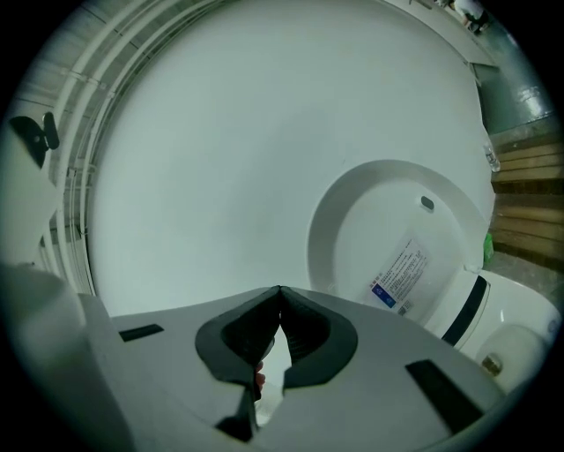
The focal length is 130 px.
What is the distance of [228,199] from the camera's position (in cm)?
32.2

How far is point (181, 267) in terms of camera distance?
0.35 metres

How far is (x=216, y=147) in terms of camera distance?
0.32 m

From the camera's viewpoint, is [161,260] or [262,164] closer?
[262,164]

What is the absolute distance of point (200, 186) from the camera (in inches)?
12.91

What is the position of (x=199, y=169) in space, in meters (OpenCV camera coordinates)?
(-0.230, -0.150, 0.326)

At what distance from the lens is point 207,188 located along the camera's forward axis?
32.6 centimetres

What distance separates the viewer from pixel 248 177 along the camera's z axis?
0.31 m

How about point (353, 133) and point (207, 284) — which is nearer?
point (353, 133)

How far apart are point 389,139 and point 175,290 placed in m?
0.81

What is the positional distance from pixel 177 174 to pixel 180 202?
0.298ft

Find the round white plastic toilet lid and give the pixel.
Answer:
(388, 230)

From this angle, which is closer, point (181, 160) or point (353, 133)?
point (353, 133)

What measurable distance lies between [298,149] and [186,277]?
0.49 m

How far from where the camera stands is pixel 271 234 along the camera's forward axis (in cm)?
31.4

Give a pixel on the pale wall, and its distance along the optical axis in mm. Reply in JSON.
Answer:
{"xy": [220, 159], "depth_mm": 319}

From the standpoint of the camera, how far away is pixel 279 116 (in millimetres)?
298

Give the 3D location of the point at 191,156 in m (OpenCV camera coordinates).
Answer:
(-0.266, -0.197, 0.327)

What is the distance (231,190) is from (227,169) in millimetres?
58
